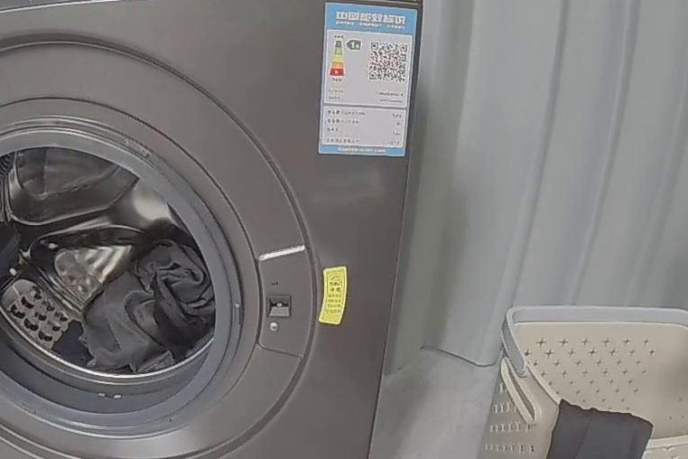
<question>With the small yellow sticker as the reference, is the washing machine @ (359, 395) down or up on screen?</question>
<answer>down</answer>
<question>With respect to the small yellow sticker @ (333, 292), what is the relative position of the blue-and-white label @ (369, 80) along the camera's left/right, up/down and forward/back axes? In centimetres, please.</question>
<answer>right: 2.2; up: 16.0; back: 6.8</answer>
